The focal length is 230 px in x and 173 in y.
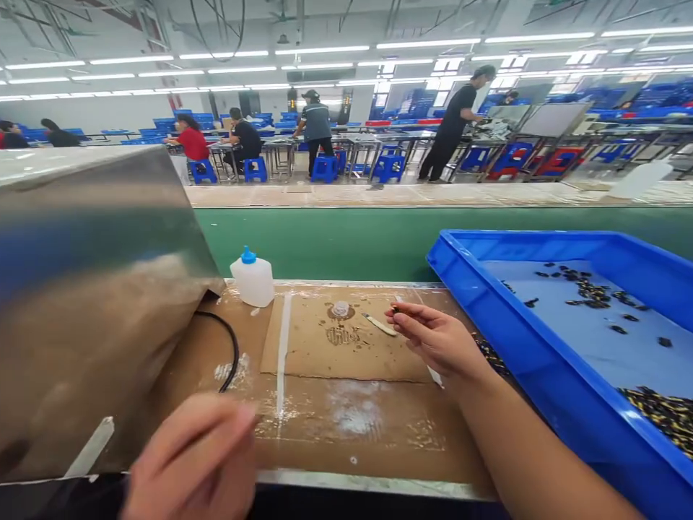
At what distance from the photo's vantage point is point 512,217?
1.081 meters

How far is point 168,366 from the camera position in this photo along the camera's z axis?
13.18 inches

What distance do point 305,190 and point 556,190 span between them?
1.378m

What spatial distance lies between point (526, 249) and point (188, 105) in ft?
27.227

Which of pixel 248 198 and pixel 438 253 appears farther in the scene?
pixel 248 198

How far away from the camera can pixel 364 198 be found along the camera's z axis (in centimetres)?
117.9

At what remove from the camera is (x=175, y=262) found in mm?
300

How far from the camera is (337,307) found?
1.556 ft

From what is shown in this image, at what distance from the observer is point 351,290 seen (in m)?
0.573

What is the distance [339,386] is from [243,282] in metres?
0.283

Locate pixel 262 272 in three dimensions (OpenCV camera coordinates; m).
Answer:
(-0.162, 0.032, 0.412)

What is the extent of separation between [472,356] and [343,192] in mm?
1103

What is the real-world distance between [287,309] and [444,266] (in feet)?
1.339

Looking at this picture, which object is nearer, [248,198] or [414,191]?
[248,198]

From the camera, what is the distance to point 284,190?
3.959 feet

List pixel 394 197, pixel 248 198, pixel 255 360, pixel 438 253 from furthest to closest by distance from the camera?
1. pixel 394 197
2. pixel 248 198
3. pixel 438 253
4. pixel 255 360

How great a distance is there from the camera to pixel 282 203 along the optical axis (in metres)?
1.031

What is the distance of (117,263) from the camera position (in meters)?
0.223

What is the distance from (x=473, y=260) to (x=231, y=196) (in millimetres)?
1128

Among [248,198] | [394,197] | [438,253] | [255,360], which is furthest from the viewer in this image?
[394,197]

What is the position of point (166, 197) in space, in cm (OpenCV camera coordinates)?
(-25.6, -12.0, 27.2)

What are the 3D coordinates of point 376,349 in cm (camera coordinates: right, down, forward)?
(4.9, 21.7, 44.3)
